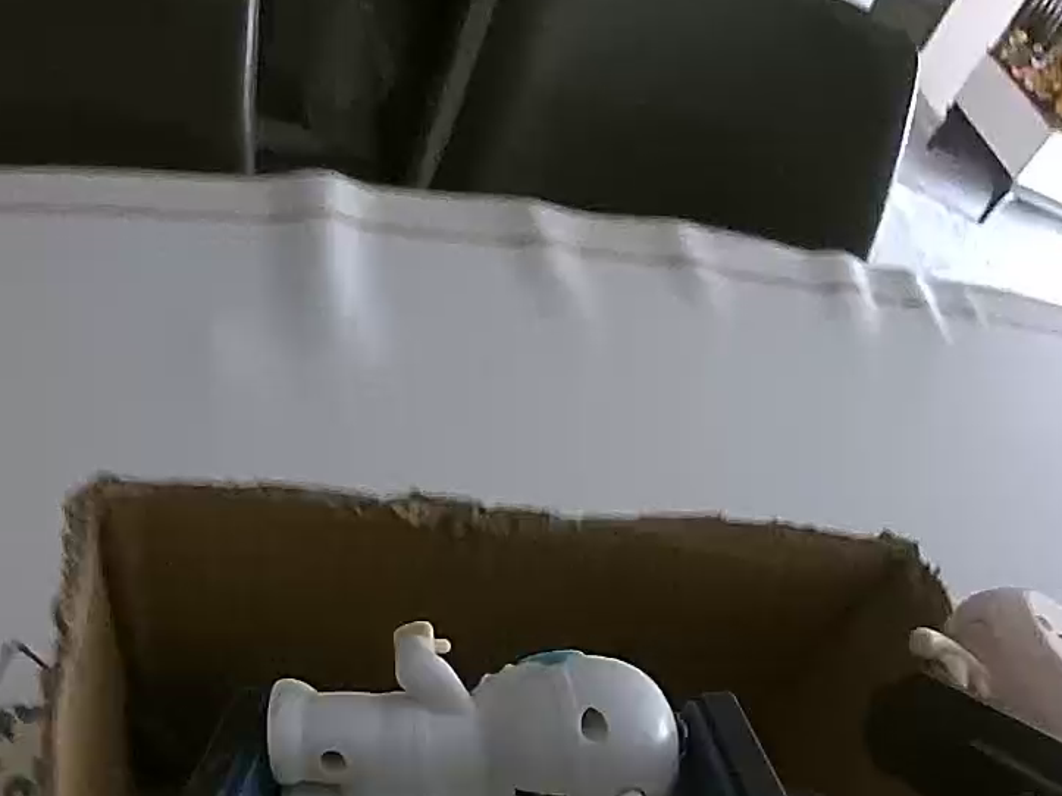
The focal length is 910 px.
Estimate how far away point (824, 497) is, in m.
0.458
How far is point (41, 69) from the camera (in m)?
0.429
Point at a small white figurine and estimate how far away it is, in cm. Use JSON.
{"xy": [563, 755], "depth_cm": 9.7}
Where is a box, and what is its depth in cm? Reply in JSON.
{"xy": [196, 597], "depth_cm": 22.3}
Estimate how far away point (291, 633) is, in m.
0.243
